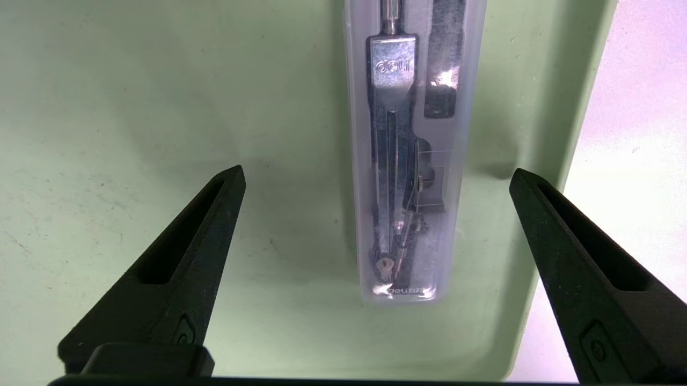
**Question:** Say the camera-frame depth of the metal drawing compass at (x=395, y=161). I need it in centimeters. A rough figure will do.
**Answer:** 12cm, roughly.

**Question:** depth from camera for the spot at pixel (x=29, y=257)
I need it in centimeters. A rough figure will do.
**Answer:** Its depth is about 16cm.

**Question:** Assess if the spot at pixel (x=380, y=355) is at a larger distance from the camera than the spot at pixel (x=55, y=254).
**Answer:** Yes

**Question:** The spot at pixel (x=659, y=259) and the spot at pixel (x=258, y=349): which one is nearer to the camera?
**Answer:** the spot at pixel (x=659, y=259)

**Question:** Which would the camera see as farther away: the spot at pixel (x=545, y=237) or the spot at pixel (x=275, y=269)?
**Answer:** Probably the spot at pixel (x=275, y=269).

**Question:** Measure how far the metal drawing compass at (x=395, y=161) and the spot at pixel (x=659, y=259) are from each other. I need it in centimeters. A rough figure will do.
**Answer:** I'd say 13cm.

